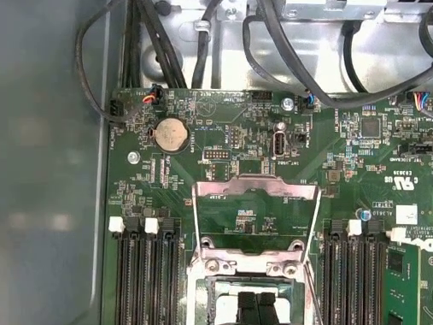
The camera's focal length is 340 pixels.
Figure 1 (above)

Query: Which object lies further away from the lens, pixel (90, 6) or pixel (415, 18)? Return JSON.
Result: {"answer": "pixel (415, 18)"}
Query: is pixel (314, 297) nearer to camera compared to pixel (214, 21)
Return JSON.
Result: {"answer": true}
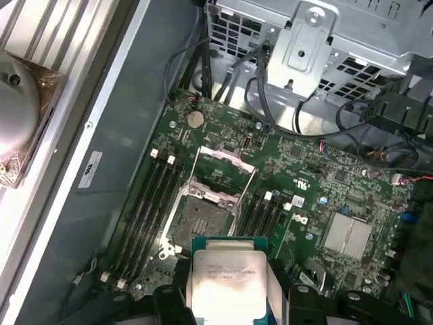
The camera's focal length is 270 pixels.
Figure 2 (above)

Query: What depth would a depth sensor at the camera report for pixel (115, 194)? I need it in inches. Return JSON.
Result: {"answer_in": 10.9}
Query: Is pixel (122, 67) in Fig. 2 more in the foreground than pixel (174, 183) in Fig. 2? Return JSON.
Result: {"answer": true}
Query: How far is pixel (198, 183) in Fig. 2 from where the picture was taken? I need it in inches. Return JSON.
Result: {"answer_in": 11.8}
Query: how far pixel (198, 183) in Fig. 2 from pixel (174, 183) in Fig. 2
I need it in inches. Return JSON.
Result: {"answer_in": 1.1}
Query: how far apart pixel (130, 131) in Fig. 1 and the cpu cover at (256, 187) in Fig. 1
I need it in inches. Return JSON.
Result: {"answer_in": 3.4}
